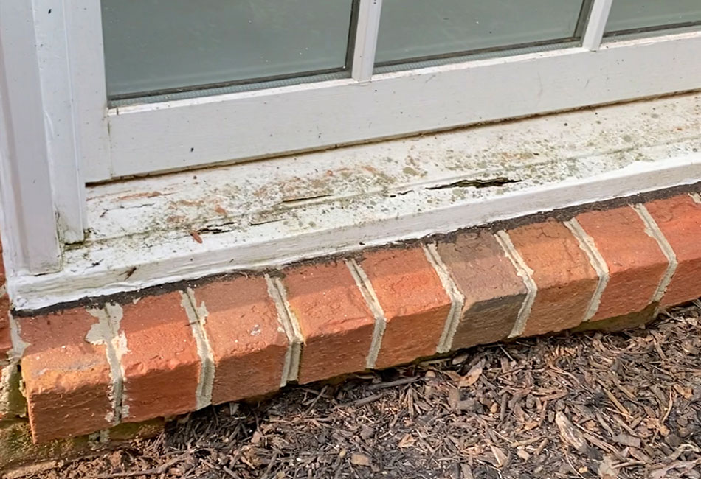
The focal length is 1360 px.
Does the red brick at [65, 376] measure wider than 3 cm across?
a. Yes
b. No
a.

Give me the depth of the red brick at [65, 376].
a. 101.4 cm
b. 51.0 cm
a.

